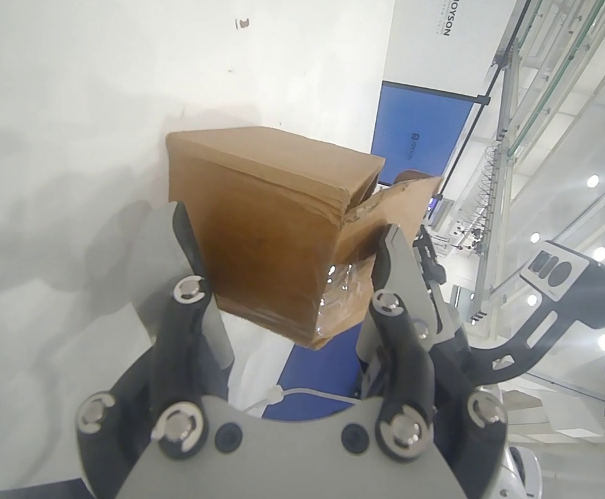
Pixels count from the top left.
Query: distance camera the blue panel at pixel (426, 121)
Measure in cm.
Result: 325.3 centimetres
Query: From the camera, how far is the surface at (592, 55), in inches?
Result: 140.9 inches
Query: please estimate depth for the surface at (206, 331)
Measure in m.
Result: 0.087 metres
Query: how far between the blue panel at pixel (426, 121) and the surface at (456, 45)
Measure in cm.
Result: 81.8 centimetres
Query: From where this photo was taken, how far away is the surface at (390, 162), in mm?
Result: 3922 millimetres
